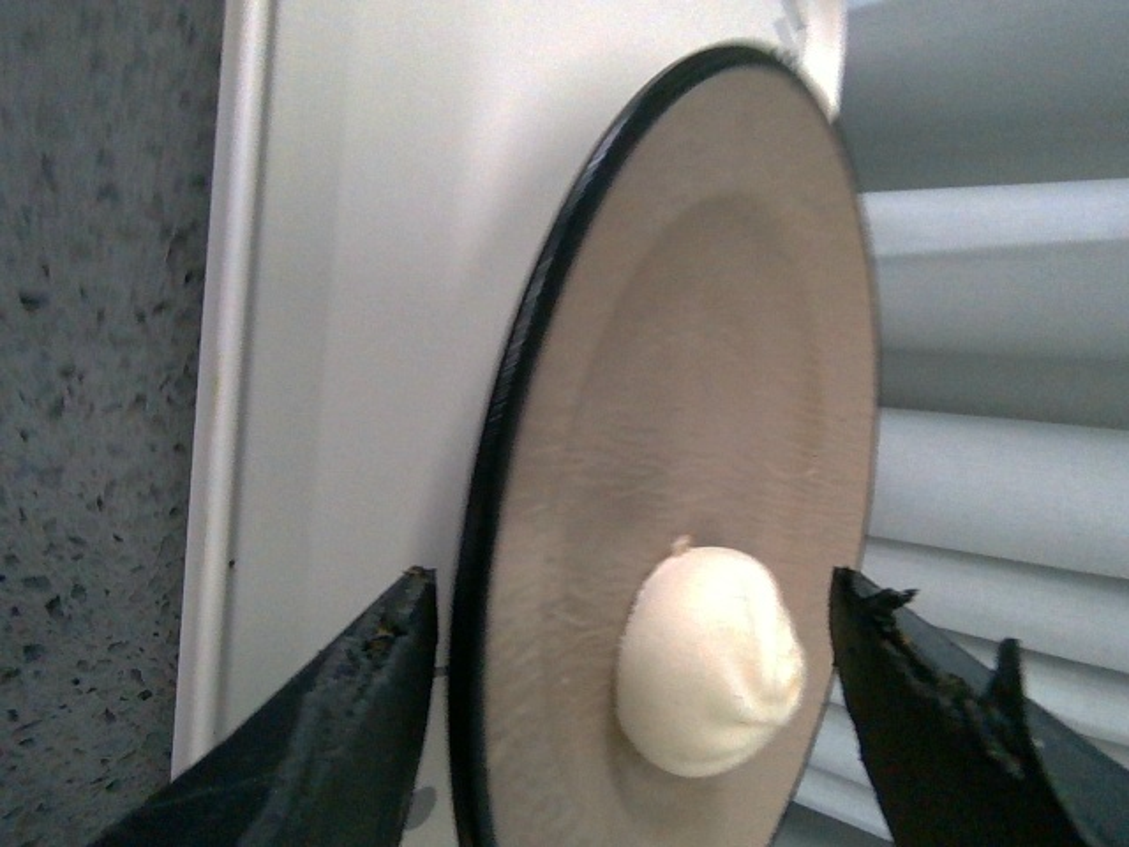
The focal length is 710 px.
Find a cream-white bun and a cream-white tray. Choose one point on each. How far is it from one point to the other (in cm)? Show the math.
Cream-white bun: at (710, 662), depth: about 16.1 cm
Cream-white tray: at (337, 352), depth: about 12.4 cm
Gap across the image: about 9.9 cm
Depth gap = 16.1 - 12.4 = 3.7 cm
Straight-line distance = sqrt(gap across the image^2 + depth gap^2) = sqrt(9.9^2 + 3.7^2) = 10.6 cm
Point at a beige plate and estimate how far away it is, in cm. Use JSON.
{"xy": [706, 369], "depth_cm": 19.3}
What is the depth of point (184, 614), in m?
0.109
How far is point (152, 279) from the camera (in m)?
0.102
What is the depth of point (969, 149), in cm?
35.0
